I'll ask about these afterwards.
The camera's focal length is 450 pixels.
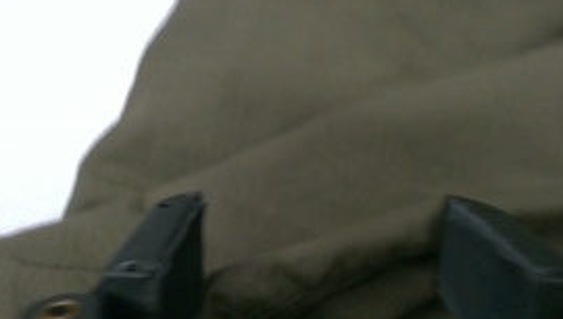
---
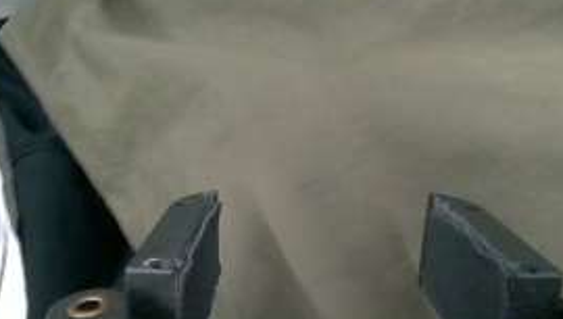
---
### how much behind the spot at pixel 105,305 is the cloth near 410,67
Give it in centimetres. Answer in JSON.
{"result_cm": 10.5}

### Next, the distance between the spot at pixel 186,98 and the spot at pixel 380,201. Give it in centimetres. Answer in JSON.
{"result_cm": 9.0}

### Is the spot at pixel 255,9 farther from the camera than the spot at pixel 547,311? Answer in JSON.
{"result": true}

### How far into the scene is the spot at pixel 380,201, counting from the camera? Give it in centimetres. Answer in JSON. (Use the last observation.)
{"result_cm": 15.3}

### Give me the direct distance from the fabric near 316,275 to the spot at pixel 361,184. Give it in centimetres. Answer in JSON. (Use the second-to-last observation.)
{"result_cm": 4.5}

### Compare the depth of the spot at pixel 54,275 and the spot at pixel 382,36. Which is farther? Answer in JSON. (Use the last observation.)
{"result": "spot at pixel 54,275"}

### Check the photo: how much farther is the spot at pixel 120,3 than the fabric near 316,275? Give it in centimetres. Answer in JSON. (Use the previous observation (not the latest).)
{"result_cm": 11.1}

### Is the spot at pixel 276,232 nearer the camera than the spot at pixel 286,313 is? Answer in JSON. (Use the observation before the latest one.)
{"result": false}

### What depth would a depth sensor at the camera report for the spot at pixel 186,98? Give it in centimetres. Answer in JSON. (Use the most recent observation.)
{"result_cm": 18.9}

